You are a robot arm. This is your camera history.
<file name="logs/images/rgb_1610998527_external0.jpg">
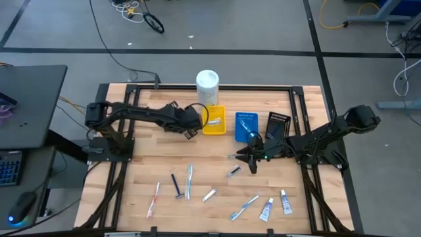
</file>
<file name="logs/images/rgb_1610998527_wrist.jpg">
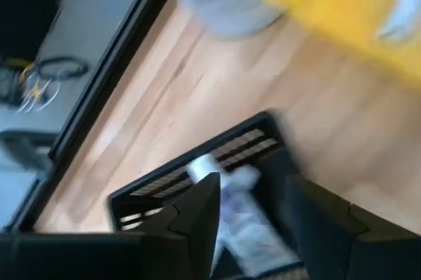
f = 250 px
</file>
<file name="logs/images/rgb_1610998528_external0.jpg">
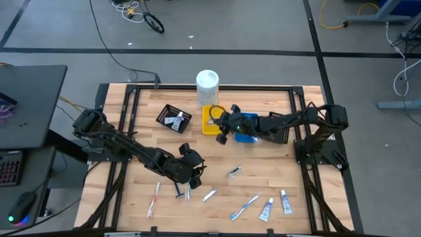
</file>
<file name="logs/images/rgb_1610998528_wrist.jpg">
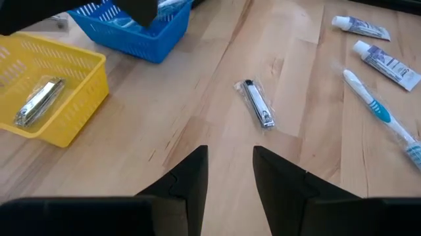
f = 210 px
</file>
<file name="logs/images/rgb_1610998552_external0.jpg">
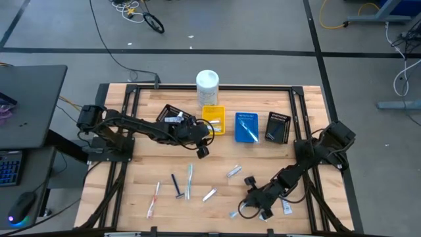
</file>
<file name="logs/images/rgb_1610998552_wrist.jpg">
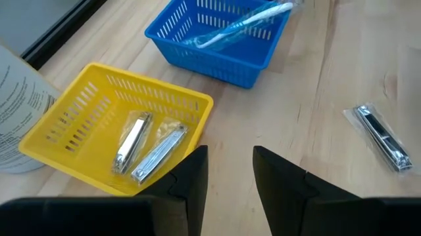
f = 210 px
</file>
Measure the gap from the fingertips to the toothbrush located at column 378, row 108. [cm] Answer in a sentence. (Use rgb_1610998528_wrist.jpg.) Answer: The gap between the jaw tips and the toothbrush located at column 378, row 108 is about 26.8 cm.
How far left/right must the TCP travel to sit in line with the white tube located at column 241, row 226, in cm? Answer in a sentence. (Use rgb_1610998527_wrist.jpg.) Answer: Laterally, the white tube located at column 241, row 226 lies away from the gripper tips by 0.4 cm to the left.
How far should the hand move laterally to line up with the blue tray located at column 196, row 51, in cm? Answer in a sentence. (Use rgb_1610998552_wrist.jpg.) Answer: Centering the tool tip on the blue tray located at column 196, row 51 calls for a sideways translation of 2.9 cm to the left.
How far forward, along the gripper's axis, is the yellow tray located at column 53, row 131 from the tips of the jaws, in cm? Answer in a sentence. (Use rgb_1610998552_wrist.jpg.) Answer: For the fingertips to be even with the yellow tray located at column 53, row 131, the arm must advance 10.1 cm.
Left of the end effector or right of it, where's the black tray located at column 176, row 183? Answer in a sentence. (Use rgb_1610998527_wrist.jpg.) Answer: For alignment with the black tray located at column 176, row 183, the direction of travel is left.
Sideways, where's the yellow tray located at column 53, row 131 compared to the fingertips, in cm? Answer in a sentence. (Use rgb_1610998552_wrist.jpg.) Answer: The horizontal offset in the image from the tool tip to the yellow tray located at column 53, row 131 is 17.3 cm to the left.
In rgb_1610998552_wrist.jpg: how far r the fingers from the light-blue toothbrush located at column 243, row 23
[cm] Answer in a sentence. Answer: From the fingertips, the distance to the light-blue toothbrush located at column 243, row 23 comes to 21.9 cm.
